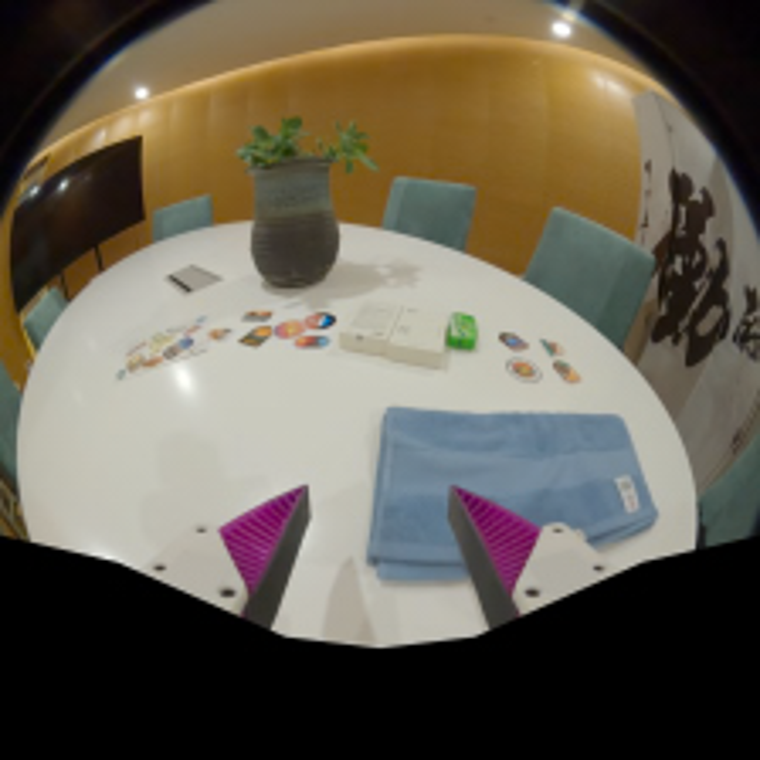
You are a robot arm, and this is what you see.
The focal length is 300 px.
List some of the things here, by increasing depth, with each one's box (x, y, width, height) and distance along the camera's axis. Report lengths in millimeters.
1. blue towel: [366, 407, 292, 173], 261 mm
2. green plant: [238, 115, 139, 58], 393 mm
3. round sticker: [506, 360, 37, 23], 423 mm
4. white box: [387, 309, 64, 61], 428 mm
5. white box: [339, 302, 61, 54], 429 mm
6. green packet: [448, 312, 30, 37], 444 mm
7. round sticker: [275, 319, 30, 20], 483 mm
8. dark ceramic vase: [251, 156, 88, 132], 509 mm
9. round sticker: [305, 312, 31, 17], 510 mm
10. gray notebook: [166, 265, 55, 27], 705 mm
11. teal chair: [522, 207, 133, 142], 765 mm
12. teal chair: [383, 176, 92, 75], 1261 mm
13. teal chair: [153, 193, 61, 48], 1486 mm

